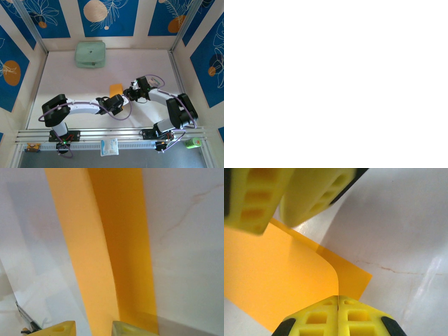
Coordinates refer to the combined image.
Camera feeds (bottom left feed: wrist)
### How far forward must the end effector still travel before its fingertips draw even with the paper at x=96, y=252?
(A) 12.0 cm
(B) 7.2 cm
B

